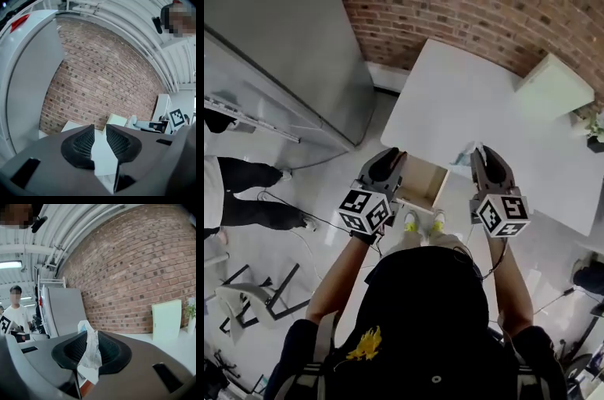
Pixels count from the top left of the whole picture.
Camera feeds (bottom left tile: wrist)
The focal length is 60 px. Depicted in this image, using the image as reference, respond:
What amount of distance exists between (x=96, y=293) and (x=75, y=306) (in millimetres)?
353

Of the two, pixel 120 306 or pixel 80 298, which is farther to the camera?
pixel 80 298

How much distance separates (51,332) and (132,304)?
0.990 metres

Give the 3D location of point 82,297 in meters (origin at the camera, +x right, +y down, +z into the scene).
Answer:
(-0.270, -0.079, 1.010)

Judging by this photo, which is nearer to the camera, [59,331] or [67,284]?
[59,331]

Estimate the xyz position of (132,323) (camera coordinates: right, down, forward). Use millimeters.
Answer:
(392, 242, 583)

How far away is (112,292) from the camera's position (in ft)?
2.252

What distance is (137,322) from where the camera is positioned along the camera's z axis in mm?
550

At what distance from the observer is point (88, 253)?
0.796 metres

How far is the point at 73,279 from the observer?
1122mm

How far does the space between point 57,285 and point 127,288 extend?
1480 mm

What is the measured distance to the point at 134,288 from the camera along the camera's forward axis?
535mm

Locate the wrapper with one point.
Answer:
(89, 351)

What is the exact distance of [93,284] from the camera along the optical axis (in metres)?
0.828

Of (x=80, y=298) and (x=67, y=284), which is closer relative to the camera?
(x=80, y=298)

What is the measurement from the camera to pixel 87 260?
833mm

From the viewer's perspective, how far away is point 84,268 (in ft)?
2.928

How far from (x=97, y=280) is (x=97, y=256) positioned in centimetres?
38.0
